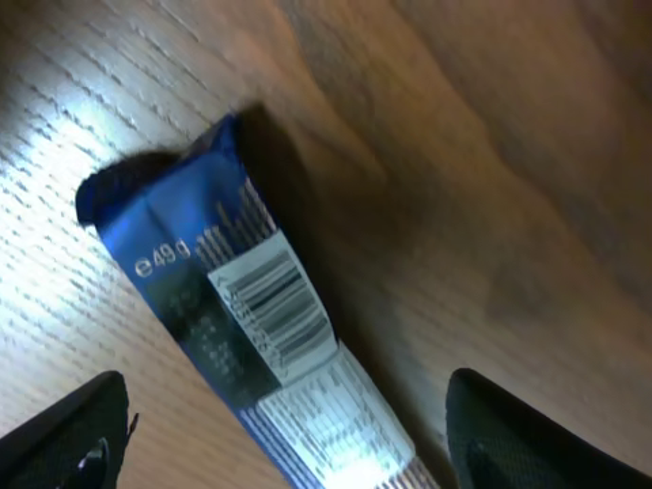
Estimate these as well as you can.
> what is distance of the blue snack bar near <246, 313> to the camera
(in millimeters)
88
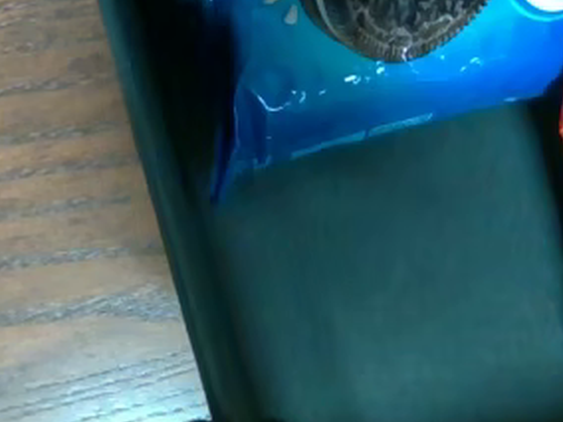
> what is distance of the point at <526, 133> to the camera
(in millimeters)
168
